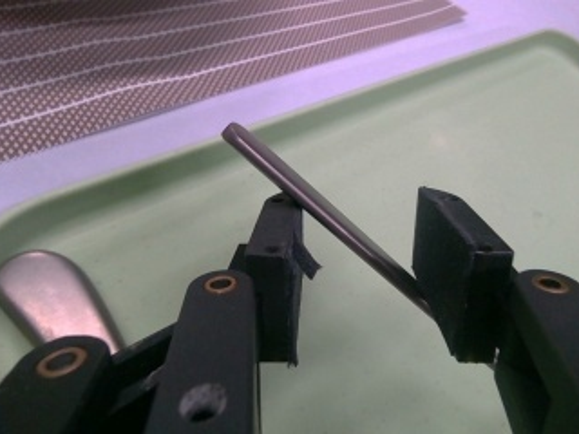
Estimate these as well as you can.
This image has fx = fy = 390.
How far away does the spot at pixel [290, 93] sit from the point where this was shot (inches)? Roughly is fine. 7 inches
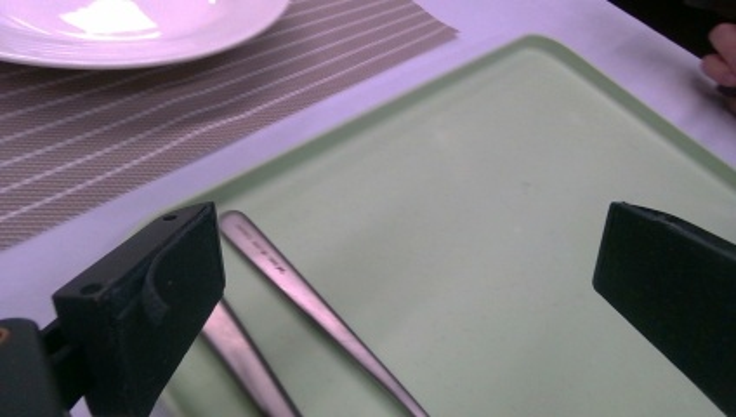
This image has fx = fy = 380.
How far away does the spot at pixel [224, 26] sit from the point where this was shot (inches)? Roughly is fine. 8 inches
